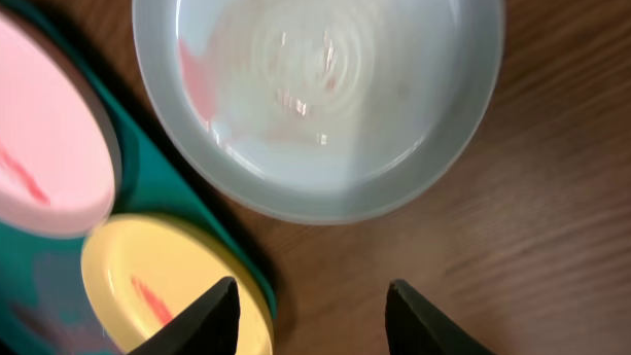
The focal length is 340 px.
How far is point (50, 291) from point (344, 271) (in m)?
0.336

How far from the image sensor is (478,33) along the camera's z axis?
0.154 metres

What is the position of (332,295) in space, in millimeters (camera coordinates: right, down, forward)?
(13, 92, 259)

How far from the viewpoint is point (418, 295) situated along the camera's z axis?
0.080m

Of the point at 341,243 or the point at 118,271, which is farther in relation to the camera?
the point at 118,271

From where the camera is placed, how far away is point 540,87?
15.9 cm

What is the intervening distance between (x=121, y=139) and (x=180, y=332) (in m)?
0.203

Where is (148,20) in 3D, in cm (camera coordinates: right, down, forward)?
(-9.8, -9.3, 19.3)

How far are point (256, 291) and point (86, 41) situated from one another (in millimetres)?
205

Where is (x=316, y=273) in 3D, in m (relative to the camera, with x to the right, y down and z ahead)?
(0.001, 0.072, 0.253)

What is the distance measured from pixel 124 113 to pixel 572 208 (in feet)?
0.890

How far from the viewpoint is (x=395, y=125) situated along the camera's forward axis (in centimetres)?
18.4

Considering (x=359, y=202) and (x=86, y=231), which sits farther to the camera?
(x=86, y=231)

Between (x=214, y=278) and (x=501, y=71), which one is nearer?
(x=501, y=71)

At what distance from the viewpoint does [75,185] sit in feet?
0.873

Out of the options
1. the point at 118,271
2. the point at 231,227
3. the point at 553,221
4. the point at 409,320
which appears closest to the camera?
the point at 409,320

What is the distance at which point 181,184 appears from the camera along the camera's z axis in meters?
0.238

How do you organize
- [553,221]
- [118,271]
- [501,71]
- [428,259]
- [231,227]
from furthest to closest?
[118,271] > [231,227] > [428,259] > [553,221] > [501,71]

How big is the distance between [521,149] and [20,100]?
1.082 feet

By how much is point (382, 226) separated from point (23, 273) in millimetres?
393

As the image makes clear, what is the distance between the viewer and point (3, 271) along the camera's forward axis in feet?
1.193

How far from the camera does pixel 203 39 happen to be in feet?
0.618

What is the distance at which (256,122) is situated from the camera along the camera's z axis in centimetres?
20.4
